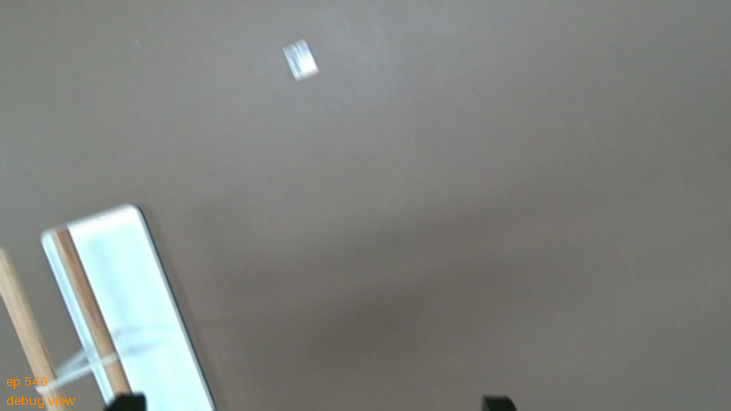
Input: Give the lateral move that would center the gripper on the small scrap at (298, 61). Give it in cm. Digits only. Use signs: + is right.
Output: -4.3
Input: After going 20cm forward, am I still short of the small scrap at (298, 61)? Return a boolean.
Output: true
